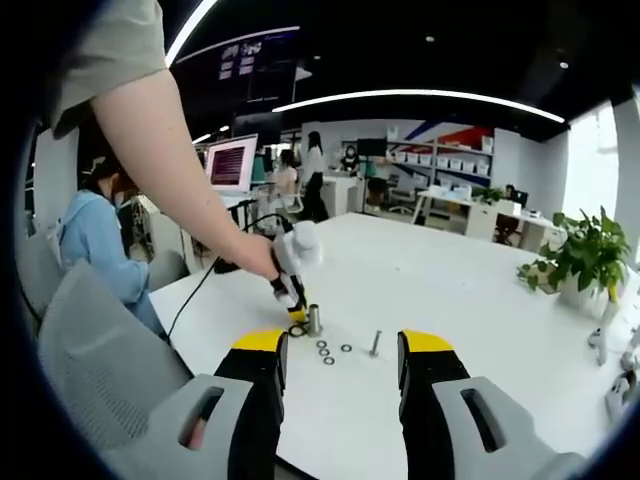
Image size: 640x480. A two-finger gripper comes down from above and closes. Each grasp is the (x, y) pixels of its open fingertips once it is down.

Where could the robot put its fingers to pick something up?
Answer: [[303, 319], [324, 320]]

